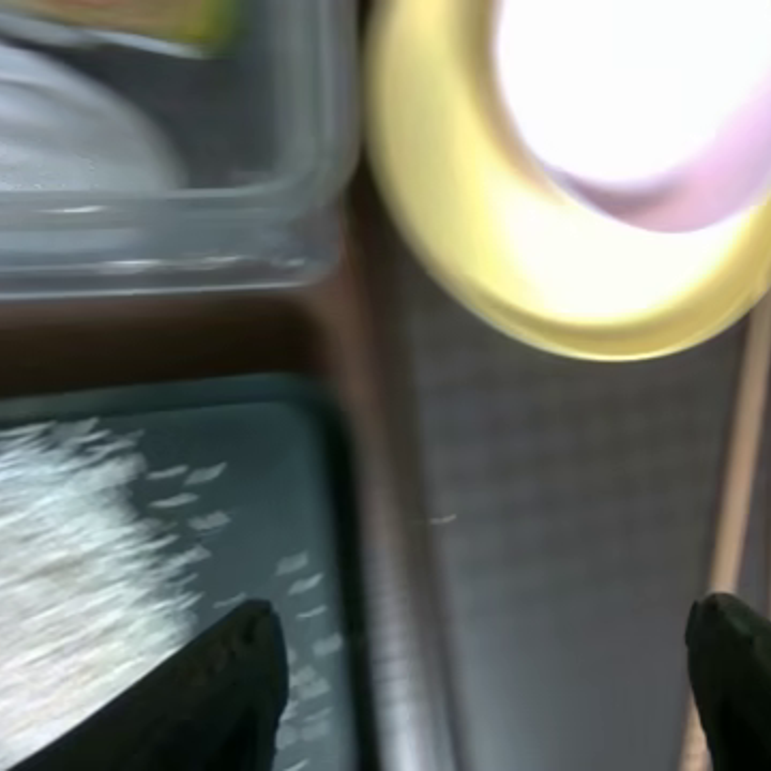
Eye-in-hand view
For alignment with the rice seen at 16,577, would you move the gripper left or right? left
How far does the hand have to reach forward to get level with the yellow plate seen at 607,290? about 20.6 cm
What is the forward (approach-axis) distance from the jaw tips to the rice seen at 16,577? about 10.2 cm
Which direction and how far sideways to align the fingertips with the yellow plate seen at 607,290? right by 5.3 cm
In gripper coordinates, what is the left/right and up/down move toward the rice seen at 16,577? left by 15.0 cm, down by 8.1 cm
